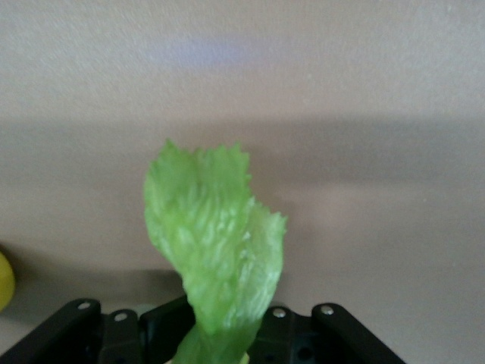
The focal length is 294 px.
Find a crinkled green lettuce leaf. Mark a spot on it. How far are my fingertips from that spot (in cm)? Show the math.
Where the fingertips would meet: pixel (224, 289), depth ≈ 16.4 cm
Crinkled green lettuce leaf: pixel (216, 242), depth ≈ 10.8 cm
Ahead = object depth − fingertip depth = 10.8 − 16.4 = -5.6 cm
Right of the fingertips ≈ 0.1 cm
Down from the fingertips ≈ -3.8 cm
Distance = √(ahead² + right² + down²) = √((-5.6)² + 0.1² + (-3.8)²) = 6.8 cm
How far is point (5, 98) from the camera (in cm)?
12.8
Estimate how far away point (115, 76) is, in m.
0.125
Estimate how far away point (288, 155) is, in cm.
13.4
